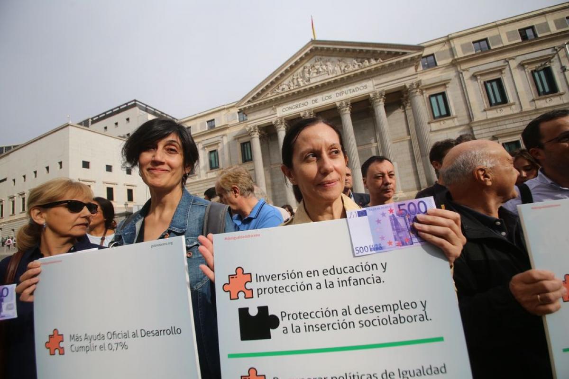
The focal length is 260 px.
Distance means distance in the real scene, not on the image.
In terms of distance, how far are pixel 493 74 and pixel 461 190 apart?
27743 millimetres

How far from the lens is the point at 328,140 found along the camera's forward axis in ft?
5.93

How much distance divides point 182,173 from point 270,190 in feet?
81.8

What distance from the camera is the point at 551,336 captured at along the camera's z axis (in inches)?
46.6

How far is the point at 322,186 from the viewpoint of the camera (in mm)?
1757

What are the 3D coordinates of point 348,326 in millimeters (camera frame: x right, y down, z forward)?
(313, 668, 1270)

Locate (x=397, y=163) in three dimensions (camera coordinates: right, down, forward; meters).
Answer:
(9.95, -2.32, 22.97)

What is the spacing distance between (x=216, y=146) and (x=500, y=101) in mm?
27704

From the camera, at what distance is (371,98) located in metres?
22.6

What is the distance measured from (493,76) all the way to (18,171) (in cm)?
6063

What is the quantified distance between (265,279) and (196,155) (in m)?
1.40

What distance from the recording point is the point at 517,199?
317 cm

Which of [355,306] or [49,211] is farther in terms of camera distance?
[49,211]

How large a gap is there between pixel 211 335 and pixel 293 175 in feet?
3.99

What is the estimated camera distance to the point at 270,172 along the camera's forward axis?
2773cm

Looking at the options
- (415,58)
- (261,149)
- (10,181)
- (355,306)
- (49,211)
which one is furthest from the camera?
(10,181)

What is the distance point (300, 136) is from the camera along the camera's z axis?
1.89 meters

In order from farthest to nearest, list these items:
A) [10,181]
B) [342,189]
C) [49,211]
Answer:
[10,181] > [49,211] > [342,189]

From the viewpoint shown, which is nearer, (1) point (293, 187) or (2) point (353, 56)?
(1) point (293, 187)

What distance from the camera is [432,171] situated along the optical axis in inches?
779

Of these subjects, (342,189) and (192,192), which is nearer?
(342,189)

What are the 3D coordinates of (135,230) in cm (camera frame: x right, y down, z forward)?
(-119, 32, 208)

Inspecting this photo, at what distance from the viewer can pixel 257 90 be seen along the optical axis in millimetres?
26391
